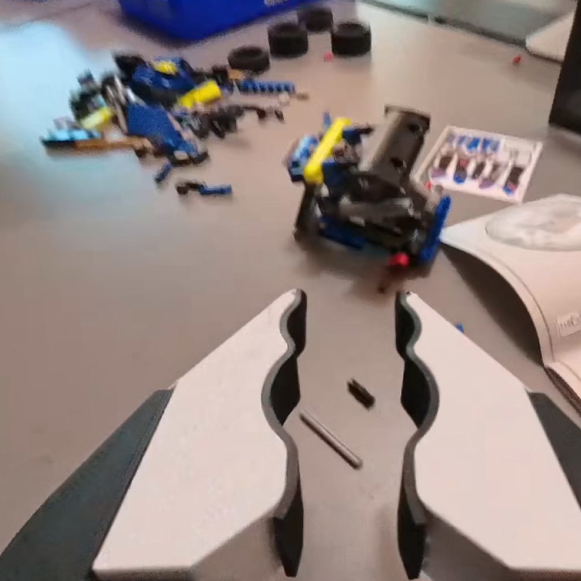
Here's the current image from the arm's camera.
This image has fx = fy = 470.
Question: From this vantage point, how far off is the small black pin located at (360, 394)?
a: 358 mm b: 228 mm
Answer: b

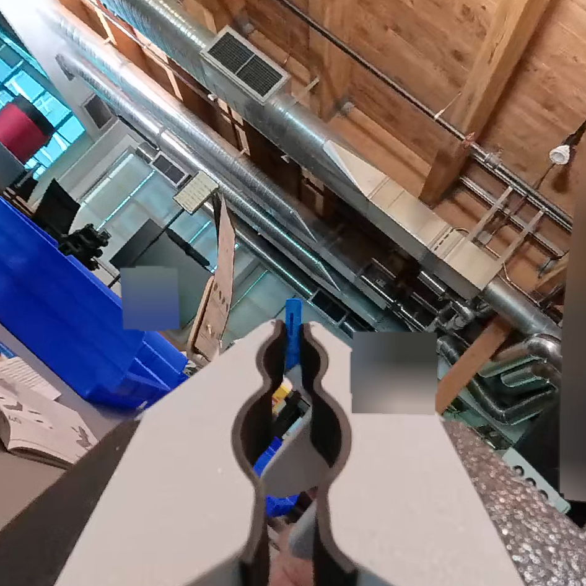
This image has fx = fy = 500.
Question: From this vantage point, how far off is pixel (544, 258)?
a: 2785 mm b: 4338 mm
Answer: b

